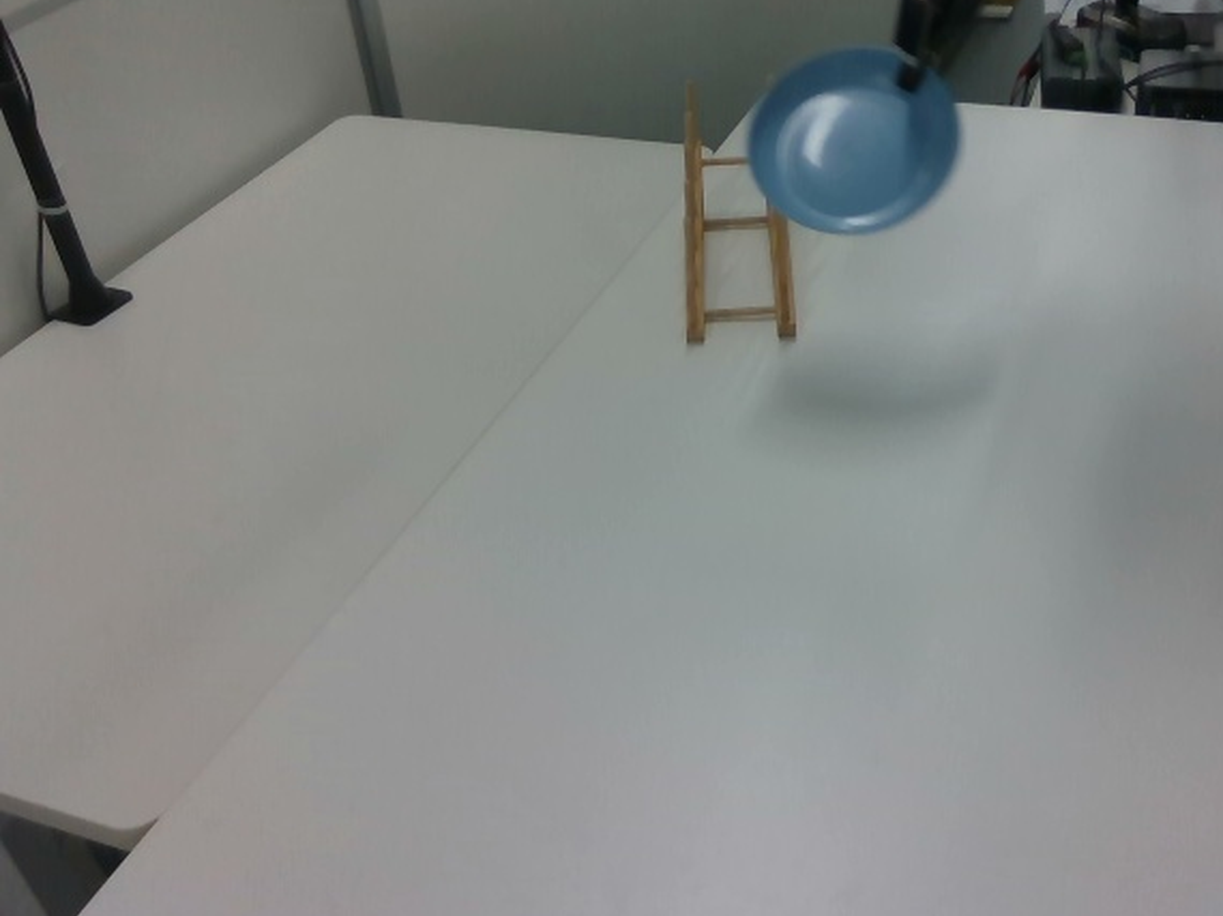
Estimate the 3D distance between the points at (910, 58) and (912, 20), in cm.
5.4
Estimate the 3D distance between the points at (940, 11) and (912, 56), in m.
0.05
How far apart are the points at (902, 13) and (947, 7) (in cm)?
4.3
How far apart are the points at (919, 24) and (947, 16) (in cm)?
3.8
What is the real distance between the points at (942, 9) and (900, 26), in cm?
4.1
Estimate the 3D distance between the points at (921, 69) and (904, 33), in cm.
5.2
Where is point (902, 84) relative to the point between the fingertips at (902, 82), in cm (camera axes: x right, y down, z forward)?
-0.2, 0.5, -0.9
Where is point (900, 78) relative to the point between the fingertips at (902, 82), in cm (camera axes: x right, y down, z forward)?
-0.5, 0.1, -1.7
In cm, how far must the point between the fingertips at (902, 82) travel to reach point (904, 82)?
1.8
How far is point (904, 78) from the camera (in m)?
1.23
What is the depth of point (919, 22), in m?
1.16
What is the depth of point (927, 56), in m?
1.23
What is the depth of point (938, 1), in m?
1.17
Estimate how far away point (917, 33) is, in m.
1.18
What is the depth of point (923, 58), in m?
1.22
